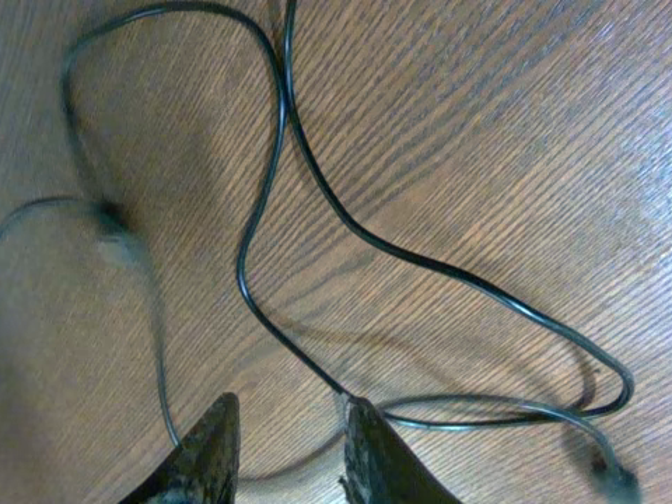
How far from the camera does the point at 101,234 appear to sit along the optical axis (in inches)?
8.75

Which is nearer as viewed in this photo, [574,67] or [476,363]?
[574,67]

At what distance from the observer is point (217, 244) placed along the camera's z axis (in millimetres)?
207

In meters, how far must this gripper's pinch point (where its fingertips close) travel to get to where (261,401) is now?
0.148

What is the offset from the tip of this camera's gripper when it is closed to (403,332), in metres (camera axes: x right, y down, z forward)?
(0.037, 0.000, 0.105)

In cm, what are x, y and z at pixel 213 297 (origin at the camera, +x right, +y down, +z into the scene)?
(-6.0, 2.2, 21.8)

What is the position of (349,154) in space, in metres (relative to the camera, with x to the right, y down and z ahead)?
(0.005, -0.038, 0.179)

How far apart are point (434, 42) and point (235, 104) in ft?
0.260

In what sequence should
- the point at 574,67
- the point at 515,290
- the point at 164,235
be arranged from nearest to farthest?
the point at 574,67
the point at 515,290
the point at 164,235

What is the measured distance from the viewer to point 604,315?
0.177 meters

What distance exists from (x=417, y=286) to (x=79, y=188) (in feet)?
0.557

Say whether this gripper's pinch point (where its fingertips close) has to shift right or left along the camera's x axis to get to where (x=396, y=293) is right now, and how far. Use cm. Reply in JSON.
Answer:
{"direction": "right", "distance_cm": 3.4}

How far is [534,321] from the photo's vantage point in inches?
7.25

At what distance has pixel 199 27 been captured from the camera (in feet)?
0.574

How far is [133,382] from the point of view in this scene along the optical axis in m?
0.253

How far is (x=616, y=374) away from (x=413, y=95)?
132 millimetres

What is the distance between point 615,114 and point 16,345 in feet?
1.086

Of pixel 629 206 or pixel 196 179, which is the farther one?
pixel 196 179

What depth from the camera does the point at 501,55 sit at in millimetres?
155

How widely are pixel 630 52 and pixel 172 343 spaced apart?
22.7 cm

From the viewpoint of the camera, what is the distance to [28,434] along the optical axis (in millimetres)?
298

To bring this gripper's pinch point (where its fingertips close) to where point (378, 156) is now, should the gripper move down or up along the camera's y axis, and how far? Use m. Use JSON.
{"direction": "up", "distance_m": 0.071}

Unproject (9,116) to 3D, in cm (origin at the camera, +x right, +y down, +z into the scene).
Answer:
(-16.4, -6.8, 21.2)

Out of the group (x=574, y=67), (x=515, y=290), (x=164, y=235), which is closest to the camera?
(x=574, y=67)

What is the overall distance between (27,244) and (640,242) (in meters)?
0.286

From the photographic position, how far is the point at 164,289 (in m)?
0.224

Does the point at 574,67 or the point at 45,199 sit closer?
the point at 574,67
